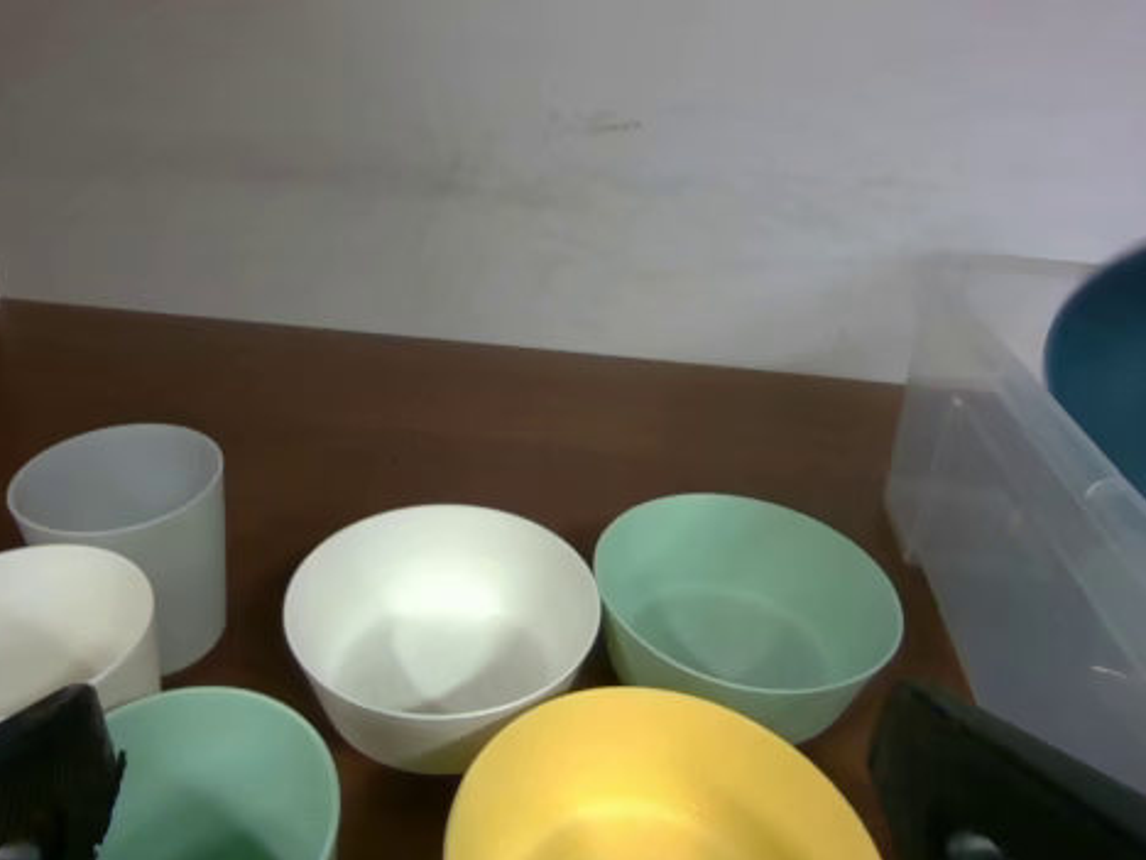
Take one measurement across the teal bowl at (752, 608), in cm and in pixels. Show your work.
Physical size ≈ 11.7 cm
Edges: (596, 556), (886, 660)
Size in pixels = √((886 − 596)² + (660 − 556)²) = 308 px
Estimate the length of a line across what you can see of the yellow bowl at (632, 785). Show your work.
Physical size ≈ 11.0 cm
Edges: (461, 785), (831, 785)
Size in pixels = 831 − 461 = 370 px
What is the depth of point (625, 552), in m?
0.353
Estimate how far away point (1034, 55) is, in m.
0.486
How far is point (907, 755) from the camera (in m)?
0.089
